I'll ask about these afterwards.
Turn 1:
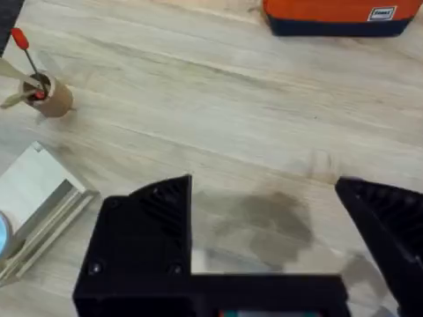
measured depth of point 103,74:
53.9 cm
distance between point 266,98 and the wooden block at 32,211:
39.0 cm
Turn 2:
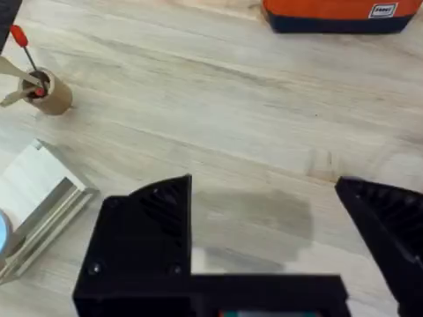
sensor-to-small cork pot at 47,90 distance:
47.0 cm
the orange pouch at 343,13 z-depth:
49.6 cm
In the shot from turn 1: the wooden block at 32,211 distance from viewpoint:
43.9 cm
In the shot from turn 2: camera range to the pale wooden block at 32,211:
44.1 cm
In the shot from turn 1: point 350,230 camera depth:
48.0 cm
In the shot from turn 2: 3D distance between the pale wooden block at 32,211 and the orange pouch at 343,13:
54.0 cm
